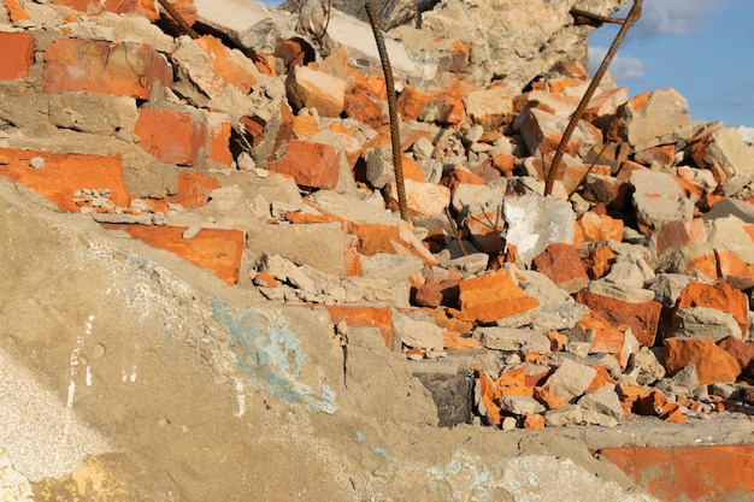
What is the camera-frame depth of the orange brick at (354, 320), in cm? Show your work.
Opposite edges: (323, 306), (393, 337)
Physical size parallel to the image plane ~ 27.1 cm
Size in the image = sqrt((393 - 323)**2 + (337 - 306)**2) = 77 px
Focal length ~ 810 px
Distance from the camera = focal length * physical size / size in the image = 810 * 27.1 / 77 = 285.1 cm
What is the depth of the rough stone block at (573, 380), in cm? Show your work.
Opposite edges: (584, 364), (557, 395)
Physical size parallel to the image plane ~ 15.6 cm
Size in the image = sqrt((584 - 557)**2 + (395 - 364)**2) = 41 px
Distance from the camera = focal length * physical size / size in the image = 810 * 15.6 / 41 = 308.2 cm
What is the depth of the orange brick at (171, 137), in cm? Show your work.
Opposite edges: (133, 132), (208, 132)
Physical size parallel to the image plane ~ 31.1 cm
Size in the image = 208 - 133 = 75 px
Distance from the camera = focal length * physical size / size in the image = 810 * 31.1 / 75 = 335.9 cm
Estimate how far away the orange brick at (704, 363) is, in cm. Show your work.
Opposite edges: (664, 361), (738, 362)
Physical size parallel to the image plane ~ 36.5 cm
Size in the image = sqrt((738 - 664)**2 + (362 - 361)**2) = 74 px
Distance from the camera = focal length * physical size / size in the image = 810 * 36.5 / 74 = 399.5 cm
